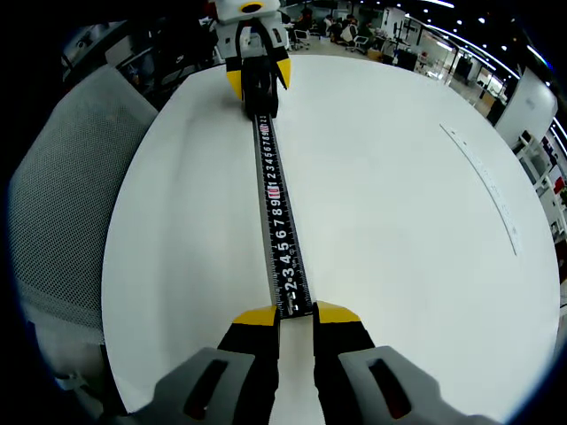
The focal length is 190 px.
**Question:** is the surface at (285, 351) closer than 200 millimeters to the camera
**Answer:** Yes

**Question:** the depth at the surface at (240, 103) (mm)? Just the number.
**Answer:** 267

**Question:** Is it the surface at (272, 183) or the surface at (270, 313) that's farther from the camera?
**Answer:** surface at (272, 183)

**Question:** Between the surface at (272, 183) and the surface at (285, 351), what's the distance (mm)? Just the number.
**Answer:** 138

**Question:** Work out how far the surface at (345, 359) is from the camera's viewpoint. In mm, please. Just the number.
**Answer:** 56

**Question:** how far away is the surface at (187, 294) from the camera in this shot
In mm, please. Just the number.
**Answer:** 131

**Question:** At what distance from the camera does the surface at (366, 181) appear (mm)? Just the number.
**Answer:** 184

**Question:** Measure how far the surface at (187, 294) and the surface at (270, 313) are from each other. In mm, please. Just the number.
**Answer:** 84

